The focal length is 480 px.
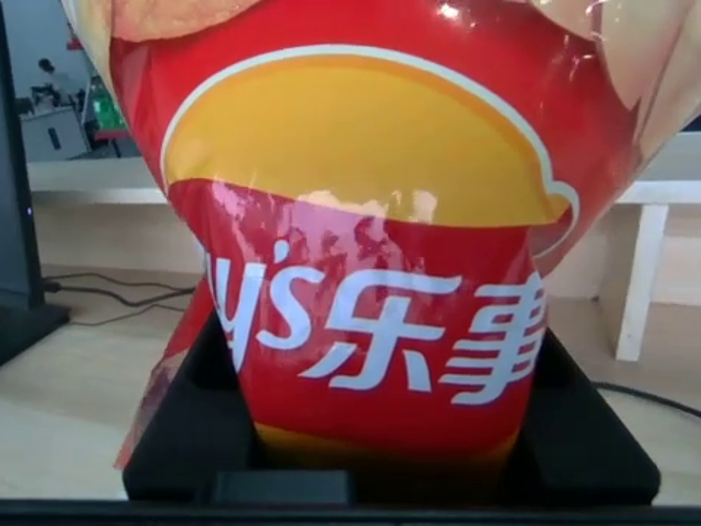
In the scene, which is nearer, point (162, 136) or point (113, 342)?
point (162, 136)

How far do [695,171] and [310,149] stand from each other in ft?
1.475

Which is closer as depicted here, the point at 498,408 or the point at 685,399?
the point at 498,408

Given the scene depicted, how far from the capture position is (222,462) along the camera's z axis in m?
0.068

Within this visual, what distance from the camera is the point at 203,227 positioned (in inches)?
2.69

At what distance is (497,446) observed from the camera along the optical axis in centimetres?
7.4

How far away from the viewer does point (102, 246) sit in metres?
0.718

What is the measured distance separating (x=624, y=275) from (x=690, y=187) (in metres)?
0.091

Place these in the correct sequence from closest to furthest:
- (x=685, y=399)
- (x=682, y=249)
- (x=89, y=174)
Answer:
(x=685, y=399) → (x=682, y=249) → (x=89, y=174)

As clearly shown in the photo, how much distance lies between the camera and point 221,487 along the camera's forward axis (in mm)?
62

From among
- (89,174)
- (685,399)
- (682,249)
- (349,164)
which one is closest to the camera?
(349,164)

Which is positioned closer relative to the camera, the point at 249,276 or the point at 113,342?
the point at 249,276

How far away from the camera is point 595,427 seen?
3.00 inches

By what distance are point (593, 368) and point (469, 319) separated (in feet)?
1.478

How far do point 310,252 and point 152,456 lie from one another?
3.8 centimetres

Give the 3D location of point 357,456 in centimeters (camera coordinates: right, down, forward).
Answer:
(0.1, 3.0, 7.4)

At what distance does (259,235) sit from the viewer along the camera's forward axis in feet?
0.210

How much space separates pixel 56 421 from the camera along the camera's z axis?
17.48 inches

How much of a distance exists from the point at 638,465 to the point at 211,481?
0.062 meters

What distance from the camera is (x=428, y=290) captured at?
6.4cm

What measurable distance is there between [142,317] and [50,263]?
0.305 m

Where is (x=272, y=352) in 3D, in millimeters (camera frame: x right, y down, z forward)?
(-11, 13, 69)

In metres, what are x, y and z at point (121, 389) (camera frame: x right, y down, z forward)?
(-0.235, 0.130, 0.477)
